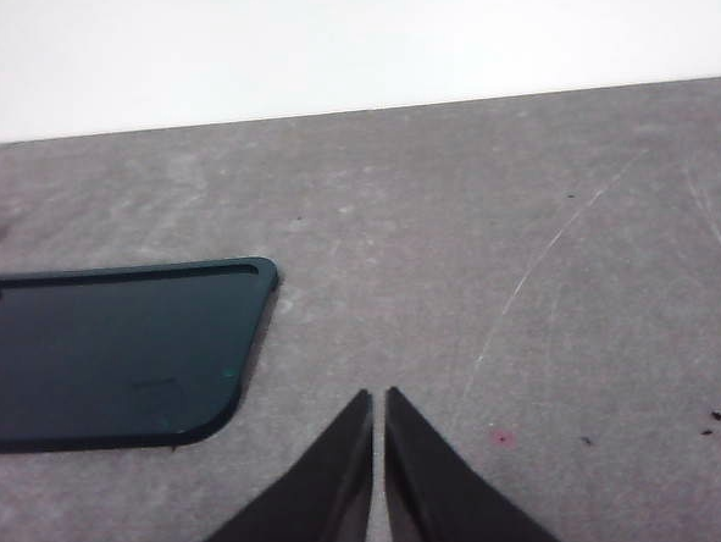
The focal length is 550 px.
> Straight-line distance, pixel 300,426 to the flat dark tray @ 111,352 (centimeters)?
13.9 cm
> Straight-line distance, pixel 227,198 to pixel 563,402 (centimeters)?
36.2 cm
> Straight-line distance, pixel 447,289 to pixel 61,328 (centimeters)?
25.2 cm
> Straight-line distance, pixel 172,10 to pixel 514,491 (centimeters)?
63.1 cm
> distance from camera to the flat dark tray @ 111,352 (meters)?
0.337 m
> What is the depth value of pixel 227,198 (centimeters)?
51.9 cm
